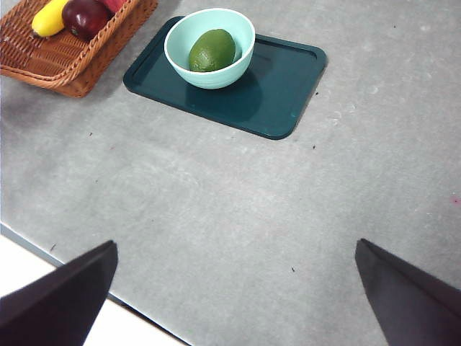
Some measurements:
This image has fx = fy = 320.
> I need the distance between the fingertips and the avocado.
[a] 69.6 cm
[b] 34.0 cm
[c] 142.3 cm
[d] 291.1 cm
b
